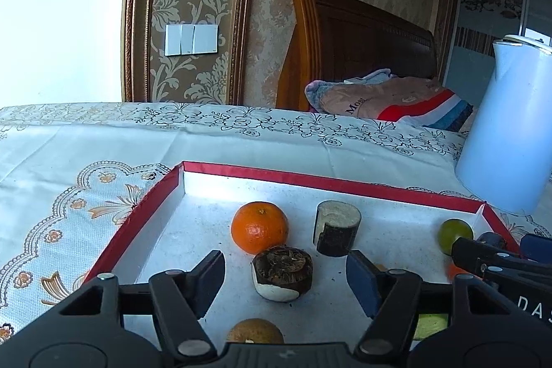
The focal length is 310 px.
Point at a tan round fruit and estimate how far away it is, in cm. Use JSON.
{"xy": [253, 330], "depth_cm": 14.8}
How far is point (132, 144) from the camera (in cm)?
37.3
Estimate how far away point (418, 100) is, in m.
1.330
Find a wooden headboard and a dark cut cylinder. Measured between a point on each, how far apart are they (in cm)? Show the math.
Wooden headboard: pixel (343, 38), depth: about 123.5 cm
Dark cut cylinder: pixel (338, 219), depth: about 23.1 cm
Offset across the image: about 68.7 cm
Depth offset = 123.5 - 23.1 = 100.4 cm
Straight-line distance = sqrt(offset across the image^2 + depth offset^2) = sqrt(68.7^2 + 100.4^2) = 121.7 cm
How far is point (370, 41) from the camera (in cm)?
143.1
